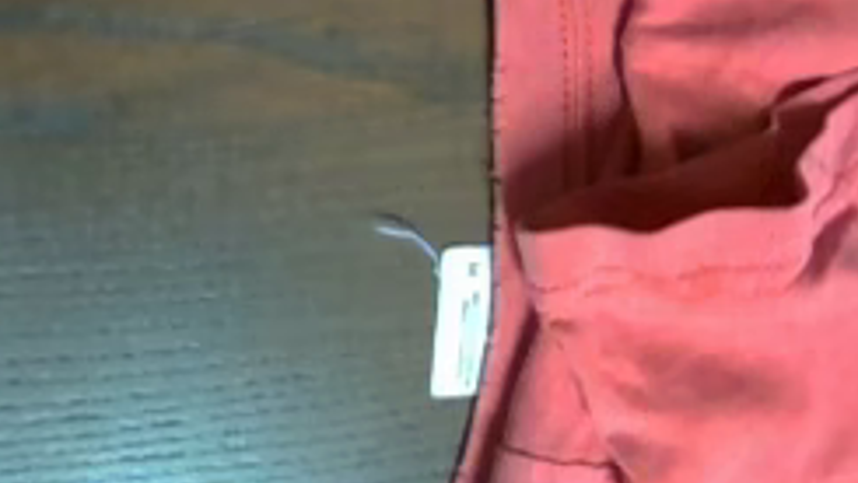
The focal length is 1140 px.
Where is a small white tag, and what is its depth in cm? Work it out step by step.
Location: (464, 267)
Edges: (457, 395), (468, 245)
Size in the image = sqrt((468 - 457)**2 + (395 - 245)**2) = 150 px
Real size ~ 3.2 cm
Distance = focal length * real size / size in the image = 1140 * 3.2 / 150 = 24.3 cm
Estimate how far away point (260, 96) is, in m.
0.22
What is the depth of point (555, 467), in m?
0.25
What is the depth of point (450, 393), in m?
0.24
